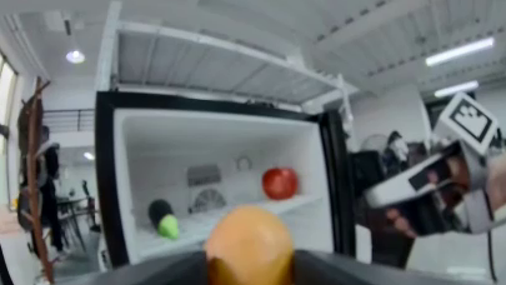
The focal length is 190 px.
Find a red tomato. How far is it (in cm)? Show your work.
Location: (281, 183)
Endpoints: (262, 184), (299, 184)
Size in the image = 299 − 262 = 37 px
Real size ≈ 7.7 cm
Distance from the camera = focal length × real size ÷ size in the image = 190 × 7.7 ÷ 37 = 39.5 cm
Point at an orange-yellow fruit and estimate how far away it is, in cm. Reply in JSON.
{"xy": [248, 270], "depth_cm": 9.0}
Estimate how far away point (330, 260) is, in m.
0.074
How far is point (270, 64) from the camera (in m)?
1.170
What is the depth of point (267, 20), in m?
1.873
